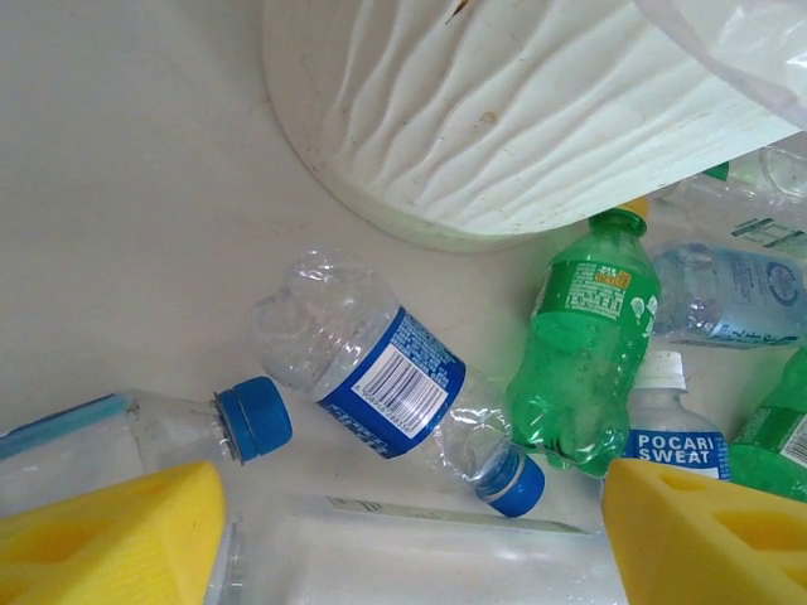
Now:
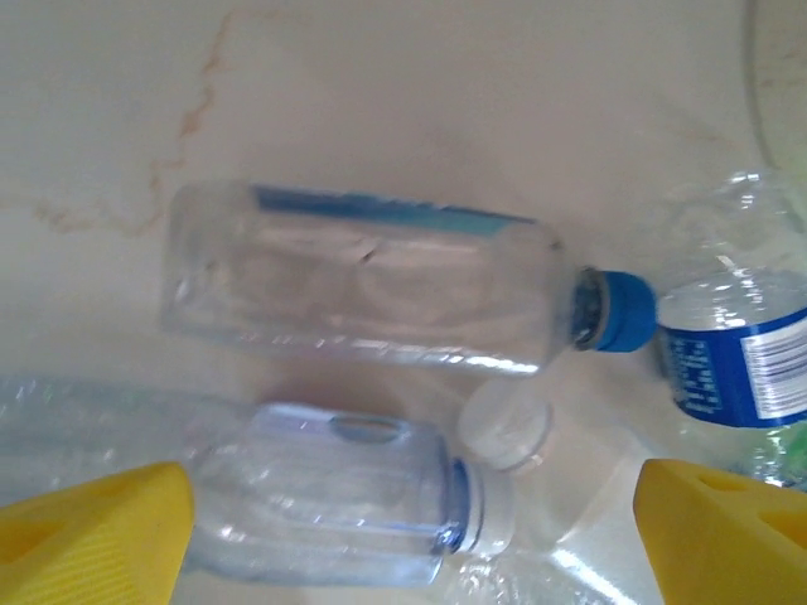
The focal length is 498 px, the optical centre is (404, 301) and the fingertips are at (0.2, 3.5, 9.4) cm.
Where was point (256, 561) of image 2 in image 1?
out of view
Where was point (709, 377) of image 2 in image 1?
[360, 426]
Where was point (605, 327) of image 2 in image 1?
[237, 441]
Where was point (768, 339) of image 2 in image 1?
[369, 379]
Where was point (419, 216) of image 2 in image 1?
out of view
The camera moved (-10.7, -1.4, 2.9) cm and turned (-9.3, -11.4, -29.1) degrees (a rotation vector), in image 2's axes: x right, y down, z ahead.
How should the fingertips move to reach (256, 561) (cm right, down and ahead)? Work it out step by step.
Same point in image 1: out of view, so can't triangulate
Depth by eye ≈ 15.2 cm
Right of the camera = (x − centre x) × depth / focal length = (256 − 404) × 15.2 / 498 = -4.5 cm
Down from the camera = (y − centre y) × depth / focal length = (561 − 301) × 15.2 / 498 = 7.9 cm
Offset = (right, down, depth) − fingertips = (-4.5, 7.9, 15.2) − (0.2, 3.5, 9.4) = (-4.7, 4.4, 5.8) cm
If I closed now, would that point be between the fingertips? no
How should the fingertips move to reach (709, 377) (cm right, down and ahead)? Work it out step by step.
Same point in image 1: (360, 426)
Lens distortion: small
Corrected for the turn = (360, 426) rotated by (9.3, 11.4, 29.1) degrees = (421, 334)
Disparity in x = 421 − 709 = -288 px
Pixels from centre = 421 − 404 = 17 px
Depth = (focal length × move right − pixels from centre × move ahead) / disparity = (498 × (-10.7) − 17 × 2.9) / (-288) = (-5328.6 − 49.3) / (-288) = -5377.9 / (-288) = 18.7 cm
Right of the camera ≈ 11.6 cm
Down from the camera ≈ 2.9 cm
Offset = (right, down, depth) − fingertips = (11.6, 2.9, 18.7) − (0.2, 3.5, 9.4) = (11.4, -0.6, 9.3) cm
If I closed now, would that point be between the fingertips? no
